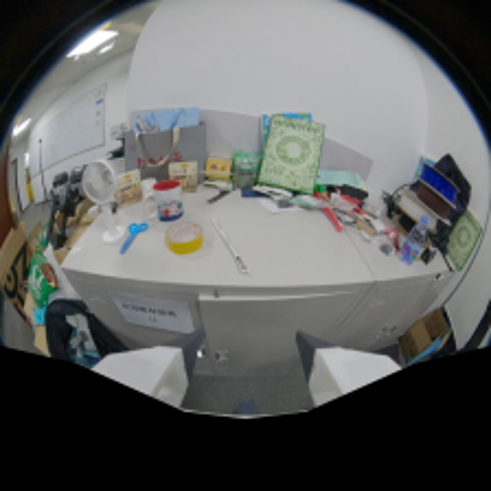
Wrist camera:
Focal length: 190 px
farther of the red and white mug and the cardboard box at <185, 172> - The cardboard box.
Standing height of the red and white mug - 9.2 centimeters.
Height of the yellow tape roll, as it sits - 3.1 centimeters.
